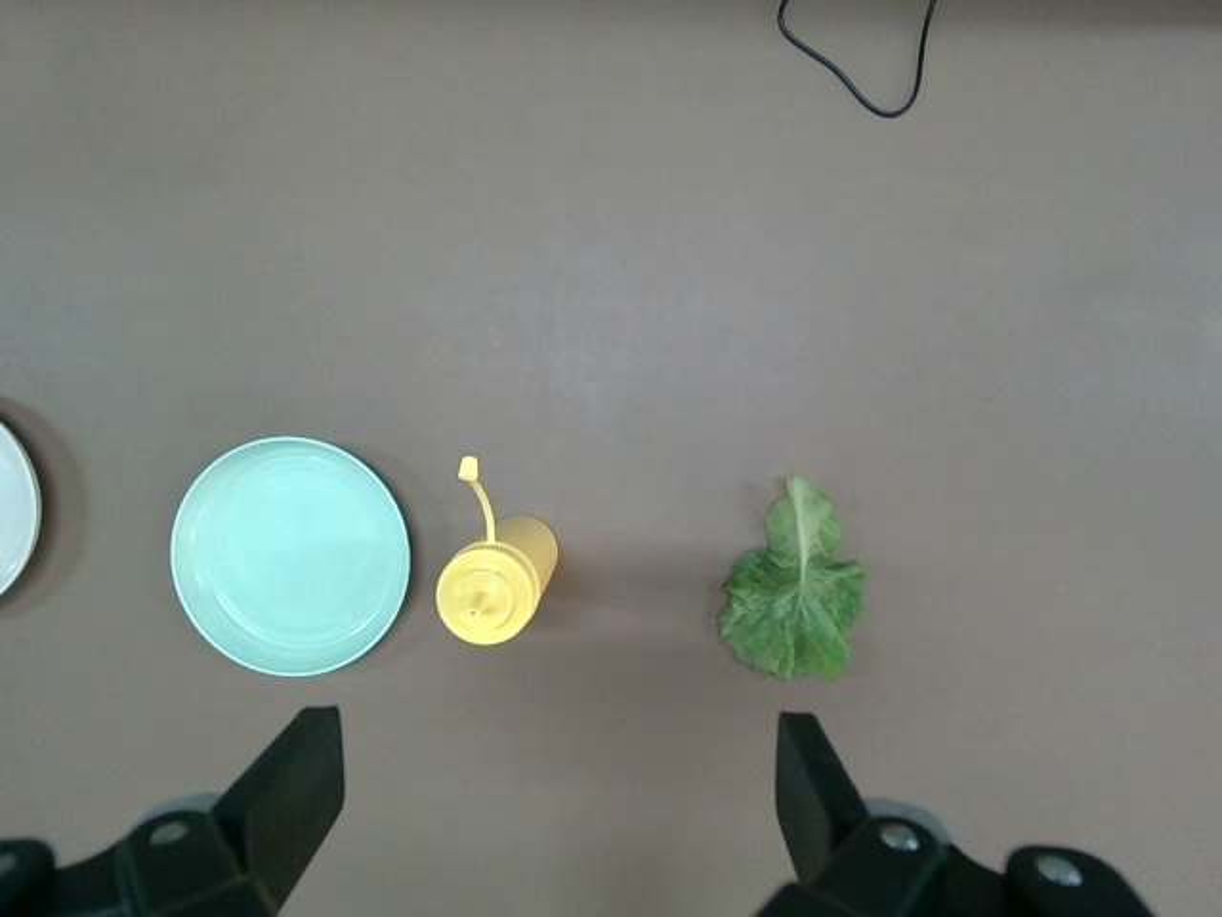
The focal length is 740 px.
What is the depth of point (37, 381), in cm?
62.4
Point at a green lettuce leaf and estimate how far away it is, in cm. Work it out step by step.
Location: (791, 610)
Edge pixels: (763, 669), (837, 520)
Span in the image = √((837 − 763)² + (669 − 520)²) = 166 px
Physical span ≈ 13.9 cm
Distance from the camera = focal length × physical span ÷ span in the image = 740 × 13.9 ÷ 166 = 62.0 cm
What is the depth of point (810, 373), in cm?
61.5
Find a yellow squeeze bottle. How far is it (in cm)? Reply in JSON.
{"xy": [489, 591], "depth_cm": 45.2}
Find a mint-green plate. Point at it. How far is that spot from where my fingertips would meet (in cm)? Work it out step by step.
Where the fingertips would meet: pixel (567, 730), depth ≈ 16.4 cm
Mint-green plate: pixel (291, 553), depth ≈ 62.0 cm
Forward = object depth − fingertip depth = 62.0 − 16.4 = 45.6 cm
Right of the fingertips ≈ -26.2 cm
Down from the fingertips ≈ 1.7 cm
Distance = √(forward² + right² + down²) = √(45.6² + (-26.2)² + 1.7²) = 52.6 cm
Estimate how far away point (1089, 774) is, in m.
0.63
